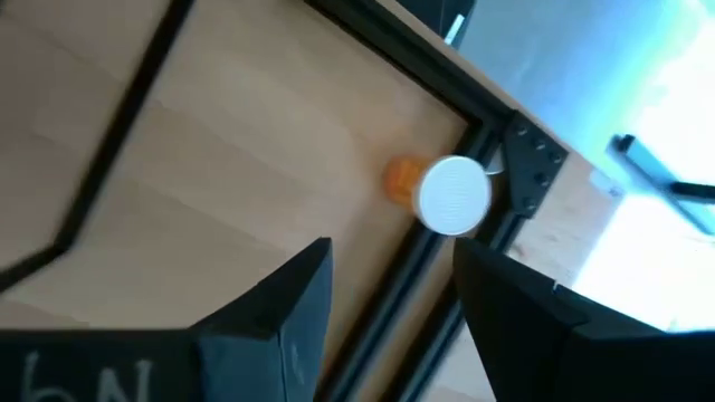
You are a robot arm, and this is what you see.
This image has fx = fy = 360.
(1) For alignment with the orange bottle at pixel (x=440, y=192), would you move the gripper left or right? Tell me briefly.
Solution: It's right for the orange bottle at pixel (x=440, y=192).
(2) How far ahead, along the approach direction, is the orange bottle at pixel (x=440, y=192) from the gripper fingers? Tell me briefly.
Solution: Around 9.3cm forward.
